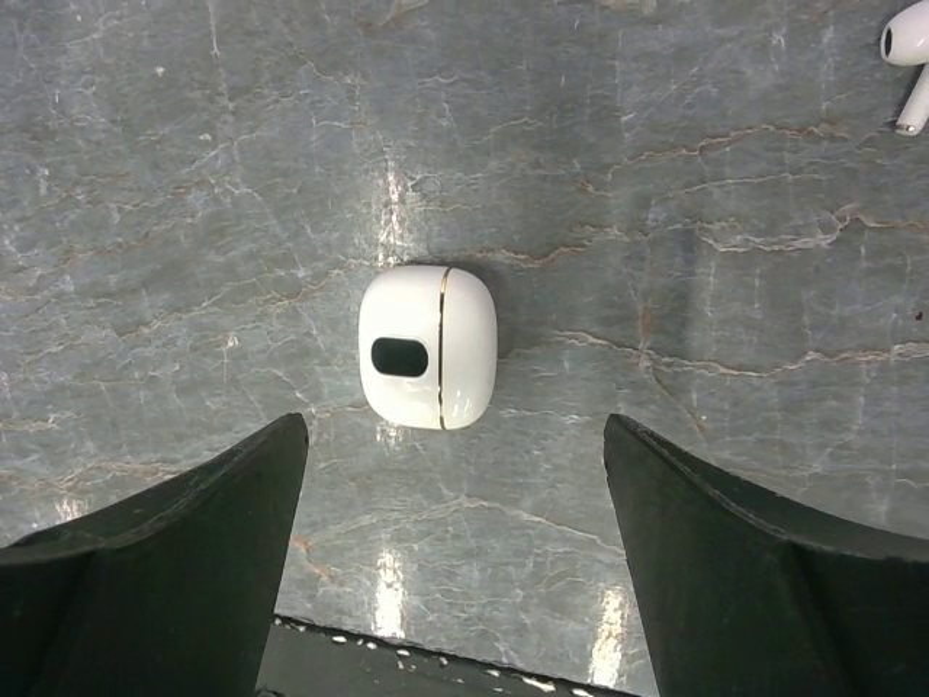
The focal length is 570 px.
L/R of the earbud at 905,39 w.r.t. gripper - Right.
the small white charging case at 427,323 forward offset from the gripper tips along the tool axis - 4 cm.
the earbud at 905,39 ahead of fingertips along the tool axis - 7 cm.
